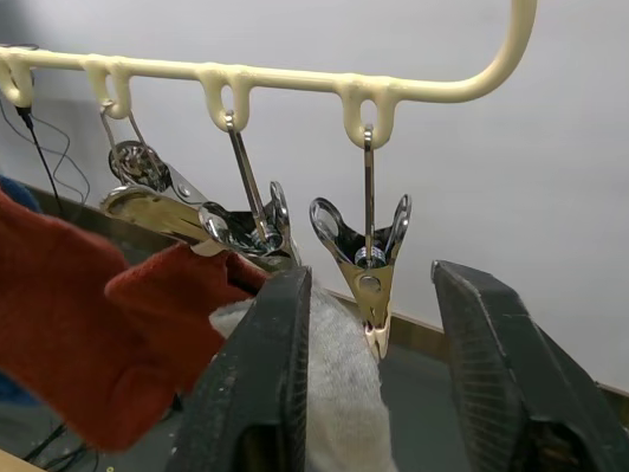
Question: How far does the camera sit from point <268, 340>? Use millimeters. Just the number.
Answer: 72

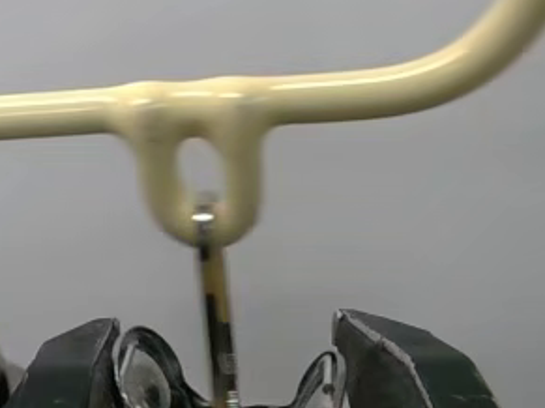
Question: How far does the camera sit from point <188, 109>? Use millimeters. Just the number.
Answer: 106

